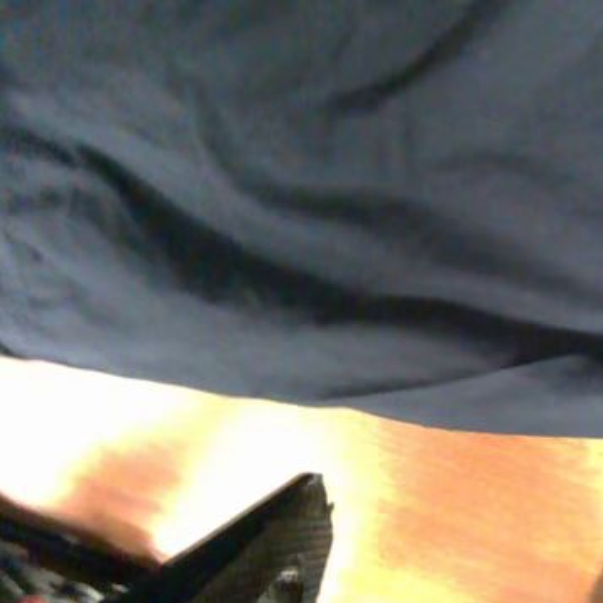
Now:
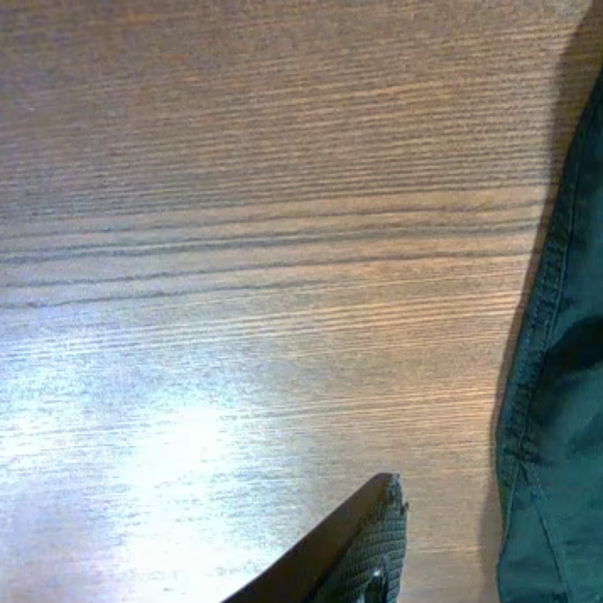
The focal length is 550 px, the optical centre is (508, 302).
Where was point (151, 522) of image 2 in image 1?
[319, 424]
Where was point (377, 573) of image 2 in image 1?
on the gripper
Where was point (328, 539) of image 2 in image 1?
on the gripper
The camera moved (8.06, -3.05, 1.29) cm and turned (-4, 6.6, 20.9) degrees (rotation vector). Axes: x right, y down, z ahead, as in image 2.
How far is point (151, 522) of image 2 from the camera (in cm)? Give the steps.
Match in image 1: (319, 424)
Lens distortion: small
With the camera's turn undone = (319, 424) rotated by (4, -6.6, -20.9) degrees = (302, 461)
Disparity in x = 302 - 151 = 151 px
Pixels from centre = 302 - 508 = -206 px
Depth = (focal length · move right - pixels from centre · move ahead) / disparity = (550 · 8.06 - (-206) · 1.29) / 151 = (4433 - (-265.74)) / 151 = 4698.74 / 151 = 31.1 cm
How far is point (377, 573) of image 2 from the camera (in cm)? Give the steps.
Match in image 1: it moves with the camera, so can't triangulate
Depth by eye ≈ 8.3 cm
